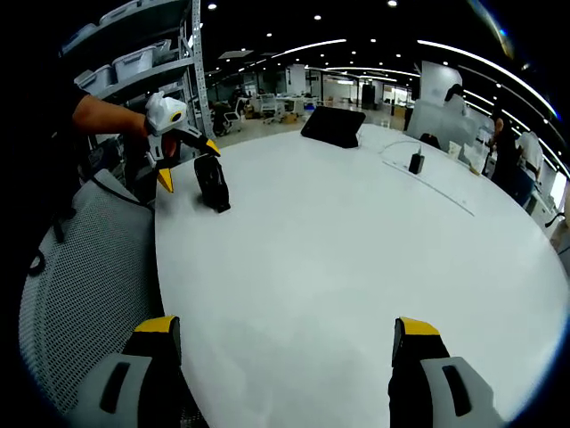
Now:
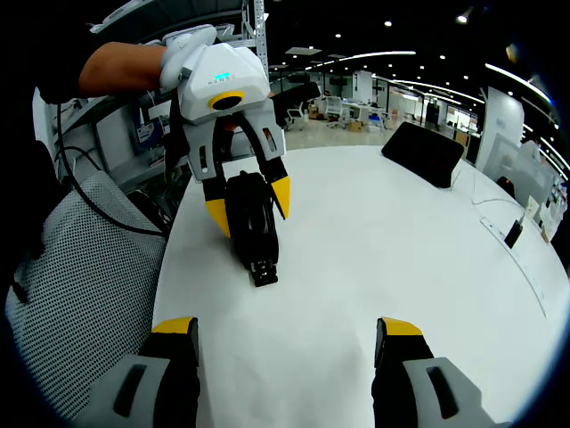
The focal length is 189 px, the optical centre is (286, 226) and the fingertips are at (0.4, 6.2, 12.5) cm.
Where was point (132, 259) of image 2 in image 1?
[133, 227]
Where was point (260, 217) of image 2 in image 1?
[216, 172]
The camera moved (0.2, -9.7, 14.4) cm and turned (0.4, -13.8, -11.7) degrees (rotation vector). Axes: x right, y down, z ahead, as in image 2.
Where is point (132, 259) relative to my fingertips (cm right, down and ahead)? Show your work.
In image 1: (133, 227)
Lens distortion: noticeable, but triangulation still works here
Without the rotation = (133, 227) rotated by (-0.4, 13.8, 11.7) degrees = (199, 206)
Shift in x = 199 − 132 = 67 px
Pixels from centre = 199 − 286 = -87 px
Depth = (focal length × move right − pixels from centre × move ahead) ÷ shift = (189 × 0.2 − (-87) × 14.4) ÷ 67 = (37.8 − (-1252.8)) ÷ 67 = 1290.6 ÷ 67 = 19.3 cm
Right of the camera ≈ -21.2 cm
Down from the camera ≈ 4.5 cm
Offset = (right, down, depth) − fingertips = (-21.2, 4.5, 19.3) − (0.4, 6.2, 12.5) = (-21.6, -1.7, 6.8) cm
If I closed now, would that point be between the fingertips? no
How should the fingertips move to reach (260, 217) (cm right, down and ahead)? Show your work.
In image 1: (216, 172)
Lens distortion: too large to triangulate
Depth ≈ 18.0 cm
Right of the camera = (x − centre x) × depth ÷ focal length = (260 − 286) × 18.0 ÷ 189 = -2.5 cm
Down from the camera = (y − centre y) × depth ÷ focal length = (217 − 226) × 18.0 ÷ 189 = -0.9 cm
Offset = (right, down, depth) − fingertips = (-2.5, -0.9, 18.0) − (0.4, 6.2, 12.5) = (-2.9, -7.1, 5.5) cm
If I closed now, would that point be between the fingertips? no
